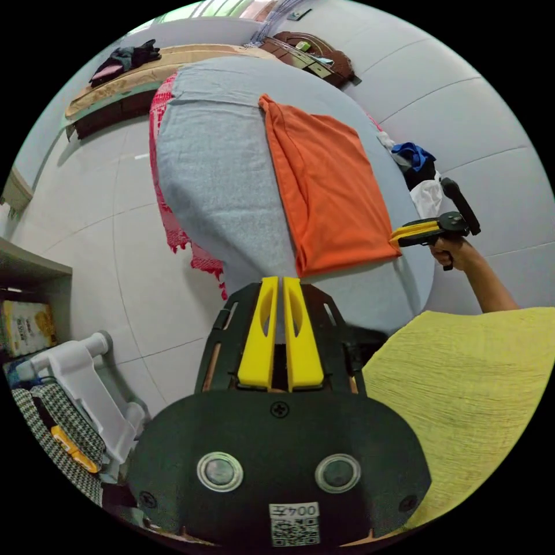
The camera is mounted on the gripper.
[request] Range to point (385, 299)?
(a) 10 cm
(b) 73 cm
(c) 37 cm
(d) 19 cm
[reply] c
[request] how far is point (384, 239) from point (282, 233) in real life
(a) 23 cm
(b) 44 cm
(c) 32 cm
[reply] c
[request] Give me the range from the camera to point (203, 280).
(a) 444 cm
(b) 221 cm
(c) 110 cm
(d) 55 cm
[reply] c
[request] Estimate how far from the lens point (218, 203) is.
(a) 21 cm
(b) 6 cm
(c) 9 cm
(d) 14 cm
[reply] a
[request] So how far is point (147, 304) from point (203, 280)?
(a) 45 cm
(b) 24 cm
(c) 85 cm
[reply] a
